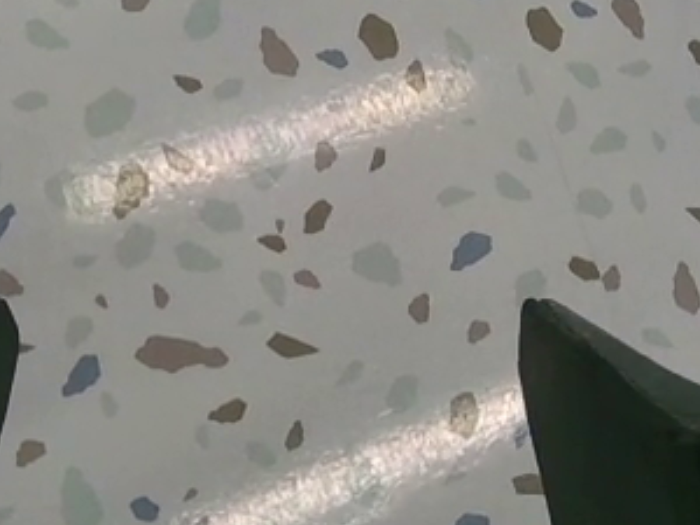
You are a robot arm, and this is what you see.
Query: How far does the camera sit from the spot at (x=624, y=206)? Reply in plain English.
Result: Seen from the camera, the spot at (x=624, y=206) lies at a depth of 36.9cm.
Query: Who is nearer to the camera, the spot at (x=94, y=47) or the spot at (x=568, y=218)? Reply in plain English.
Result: When the spot at (x=94, y=47) and the spot at (x=568, y=218) are compared by distance to the camera, the closer is the spot at (x=94, y=47).
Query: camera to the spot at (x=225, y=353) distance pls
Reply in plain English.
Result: Relative to the camera, the spot at (x=225, y=353) sits at a depth of 32.1cm.
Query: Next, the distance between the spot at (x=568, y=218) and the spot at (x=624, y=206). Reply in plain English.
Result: As the crow flies, the spot at (x=568, y=218) to the spot at (x=624, y=206) is 2.6cm.
